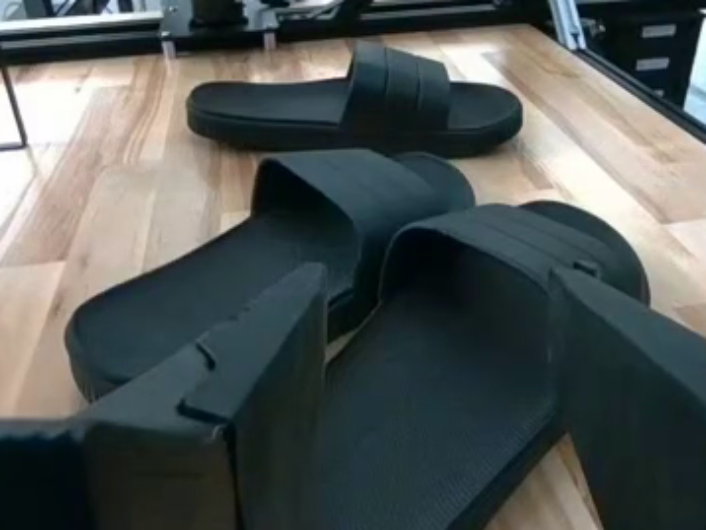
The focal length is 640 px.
Prompt: Check whether the strap at [399, 81] sits less than 6 inches away from the jaw tips.
A) No B) Yes
Response: A)

